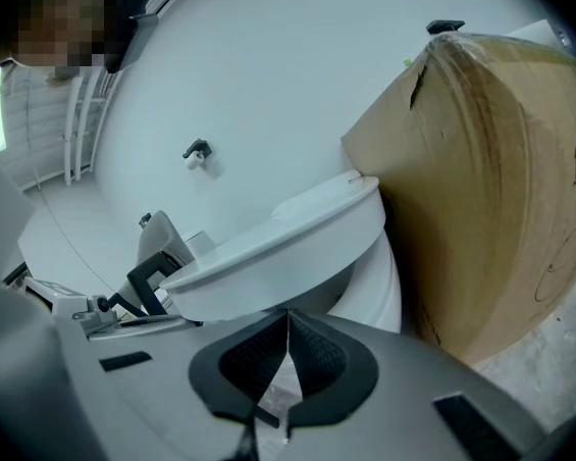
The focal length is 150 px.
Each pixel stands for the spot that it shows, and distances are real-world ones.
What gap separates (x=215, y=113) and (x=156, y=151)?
683 mm

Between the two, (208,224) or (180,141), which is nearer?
(180,141)

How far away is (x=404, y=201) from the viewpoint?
23.4cm

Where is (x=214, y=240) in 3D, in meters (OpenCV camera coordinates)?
(-0.634, 0.083, 1.249)

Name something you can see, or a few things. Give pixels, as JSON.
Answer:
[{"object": "cardboard box", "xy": [501, 174]}]

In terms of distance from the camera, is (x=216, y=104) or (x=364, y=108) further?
(x=216, y=104)

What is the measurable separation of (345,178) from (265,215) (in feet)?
1.989

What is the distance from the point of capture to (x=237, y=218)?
1.093m

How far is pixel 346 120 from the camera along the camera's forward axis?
0.666 m

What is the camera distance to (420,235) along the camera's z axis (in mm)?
211

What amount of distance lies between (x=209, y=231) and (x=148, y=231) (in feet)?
2.230

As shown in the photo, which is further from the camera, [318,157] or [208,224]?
[208,224]

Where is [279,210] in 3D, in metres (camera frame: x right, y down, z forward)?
(-0.036, -0.088, 0.676)

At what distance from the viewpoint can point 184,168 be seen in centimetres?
99.6

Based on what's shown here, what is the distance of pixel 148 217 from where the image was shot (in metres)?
1.312

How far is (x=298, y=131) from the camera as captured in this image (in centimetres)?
74.3

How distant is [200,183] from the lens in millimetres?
1024

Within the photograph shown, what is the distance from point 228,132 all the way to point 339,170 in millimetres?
703
